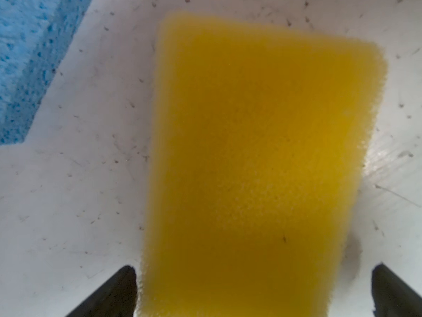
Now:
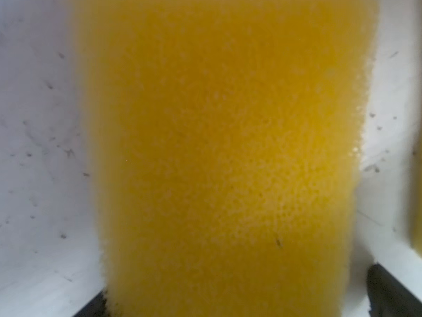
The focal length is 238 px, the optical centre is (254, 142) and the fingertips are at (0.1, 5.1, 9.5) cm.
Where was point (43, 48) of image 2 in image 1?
[128, 77]
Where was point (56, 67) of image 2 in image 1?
[137, 90]
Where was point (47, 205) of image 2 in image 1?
[128, 202]
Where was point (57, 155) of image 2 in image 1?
[137, 160]
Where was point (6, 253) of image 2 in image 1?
[97, 244]
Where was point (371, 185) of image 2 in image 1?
[406, 169]
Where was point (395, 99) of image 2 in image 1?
out of view
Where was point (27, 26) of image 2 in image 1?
[116, 61]
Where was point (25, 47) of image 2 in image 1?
[114, 77]
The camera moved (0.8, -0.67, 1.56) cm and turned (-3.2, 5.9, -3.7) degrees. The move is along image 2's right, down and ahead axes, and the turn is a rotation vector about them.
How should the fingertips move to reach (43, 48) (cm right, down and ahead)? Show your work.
In image 1: (128, 77)
Lens distortion: small
With the camera's turn undone = (128, 77) rotated by (3.2, -5.9, 3.7) degrees = (97, 48)
Shift in x = 97 - 43 = 54 px
Pixels from centre = 97 - 254 = -157 px
Depth = (focal length · move right - pixels from centre · move ahead) / shift = (238 · 0.8 - (-157) · 1.56) / 54 = (190.4 - (-244.92)) / 54 = 435.32 / 54 = 8.1 cm
Right of the camera ≈ -7.2 cm
Down from the camera ≈ -3.0 cm
Offset = (right, down, depth) - fingertips = (-7.2, -3.0, 8.1) - (0.1, 5.1, 9.5) = (-7.3, -8.1, -1.4) cm
Is that point where the fingertips would close? no
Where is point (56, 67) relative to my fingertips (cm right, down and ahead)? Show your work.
In image 1: (137, 90)
Lens distortion: small
With the camera's turn undone = (137, 90) rotated by (3.2, -5.9, 3.7) degrees = (107, 63)
Shift in x = 107 - 56 = 51 px
Pixels from centre = 107 - 254 = -147 px
Depth = (focal length · move right - pixels from centre · move ahead) / shift = (238 · 0.8 - (-147) · 1.56) / 51 = (190.4 - (-229.32)) / 51 = 419.72 / 51 = 8.2 cm
Right of the camera ≈ -6.9 cm
Down from the camera ≈ -2.4 cm
Offset = (right, down, depth) - fingertips = (-6.9, -2.4, 8.2) - (0.1, 5.1, 9.5) = (-7.0, -7.5, -1.3) cm
Is that point where the fingertips would close? no
